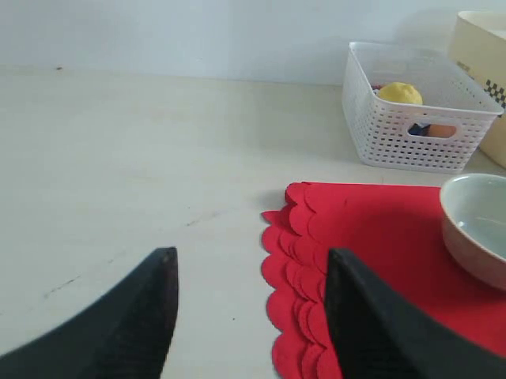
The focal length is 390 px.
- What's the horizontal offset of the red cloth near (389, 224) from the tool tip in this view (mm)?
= right: 136
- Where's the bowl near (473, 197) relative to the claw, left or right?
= right
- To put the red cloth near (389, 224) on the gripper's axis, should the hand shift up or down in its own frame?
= down
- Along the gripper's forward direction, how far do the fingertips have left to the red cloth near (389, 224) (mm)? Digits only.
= 247
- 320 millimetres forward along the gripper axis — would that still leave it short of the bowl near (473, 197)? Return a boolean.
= False
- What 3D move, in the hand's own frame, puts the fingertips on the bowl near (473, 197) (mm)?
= right: 215, down: 87, forward: 251
